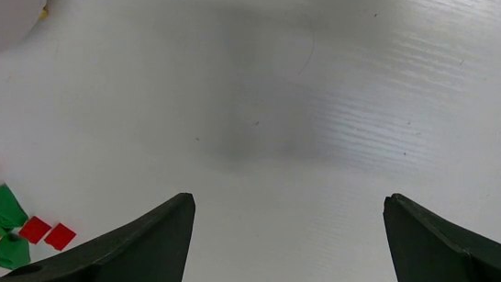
In gripper-forward terms, how far away is the green brick located at (9, 215) from the tips, in centimetres? Answer: 5.9
How far sideways must you move the gripper to be aligned with the green brick located at (9, 215), in centimetres? Answer: left 21.3
